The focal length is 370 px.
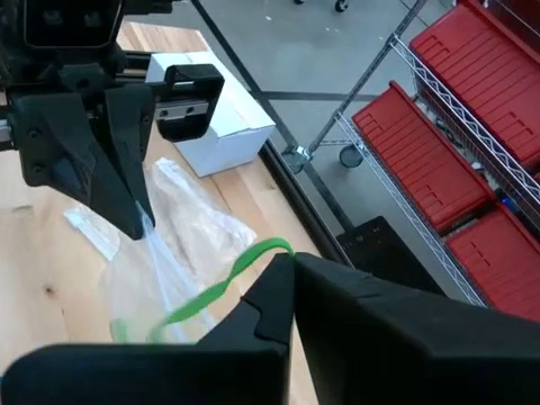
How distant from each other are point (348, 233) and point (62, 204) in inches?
22.45

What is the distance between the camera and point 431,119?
1.336 meters

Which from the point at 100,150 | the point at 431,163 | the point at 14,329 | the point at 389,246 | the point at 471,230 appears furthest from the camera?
the point at 431,163

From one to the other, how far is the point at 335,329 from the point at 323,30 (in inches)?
132.21

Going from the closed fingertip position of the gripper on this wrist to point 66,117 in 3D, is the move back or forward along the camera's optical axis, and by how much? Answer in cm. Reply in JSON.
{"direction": "forward", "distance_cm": 6.1}

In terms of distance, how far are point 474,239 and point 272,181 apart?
943 mm

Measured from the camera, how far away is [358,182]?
6.341ft

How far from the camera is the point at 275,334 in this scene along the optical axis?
0.061m

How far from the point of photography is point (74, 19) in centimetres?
17.5

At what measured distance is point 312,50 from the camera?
8.933 ft

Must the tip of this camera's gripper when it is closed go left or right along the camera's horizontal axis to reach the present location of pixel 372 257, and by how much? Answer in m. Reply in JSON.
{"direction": "right", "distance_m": 0.209}

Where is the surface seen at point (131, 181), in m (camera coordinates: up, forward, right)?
(0.010, 0.177, -0.069)

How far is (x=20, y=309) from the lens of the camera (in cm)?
30.3

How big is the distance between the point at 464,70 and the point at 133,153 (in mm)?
1221

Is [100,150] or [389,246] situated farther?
[389,246]

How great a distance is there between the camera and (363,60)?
3025 mm

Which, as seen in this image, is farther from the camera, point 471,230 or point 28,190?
point 471,230

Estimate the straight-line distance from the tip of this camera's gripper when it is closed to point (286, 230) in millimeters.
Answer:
392

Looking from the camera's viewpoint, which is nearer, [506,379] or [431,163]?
[506,379]

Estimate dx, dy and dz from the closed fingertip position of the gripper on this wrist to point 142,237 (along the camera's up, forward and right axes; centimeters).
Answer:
(0.2, 6.6, -6.9)

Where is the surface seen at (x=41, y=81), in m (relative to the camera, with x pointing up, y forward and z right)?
(0.061, 0.179, -0.116)

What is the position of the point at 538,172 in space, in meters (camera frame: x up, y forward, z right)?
(0.085, 1.071, 0.770)

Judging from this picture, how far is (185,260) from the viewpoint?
403 millimetres

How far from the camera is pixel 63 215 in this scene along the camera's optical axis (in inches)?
14.58

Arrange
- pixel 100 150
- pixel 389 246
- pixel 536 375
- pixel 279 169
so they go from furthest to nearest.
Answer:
1. pixel 389 246
2. pixel 279 169
3. pixel 100 150
4. pixel 536 375

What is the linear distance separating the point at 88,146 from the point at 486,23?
4.359ft

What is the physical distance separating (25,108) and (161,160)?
1.018 ft
